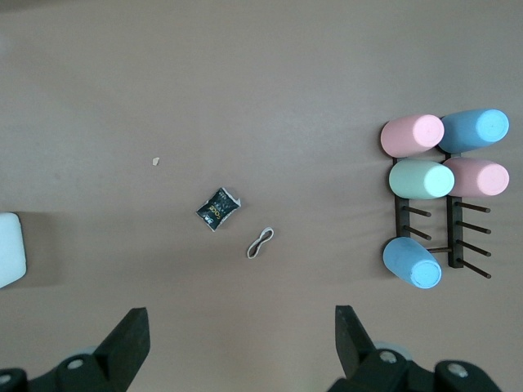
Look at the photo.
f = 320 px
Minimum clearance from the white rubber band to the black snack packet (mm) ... 75 mm
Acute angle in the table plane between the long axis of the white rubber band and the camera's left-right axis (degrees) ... 49 degrees
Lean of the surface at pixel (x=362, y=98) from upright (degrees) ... 90 degrees
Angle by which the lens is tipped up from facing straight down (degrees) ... 7 degrees
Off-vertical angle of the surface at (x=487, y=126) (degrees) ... 76 degrees
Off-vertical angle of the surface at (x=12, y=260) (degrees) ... 2 degrees
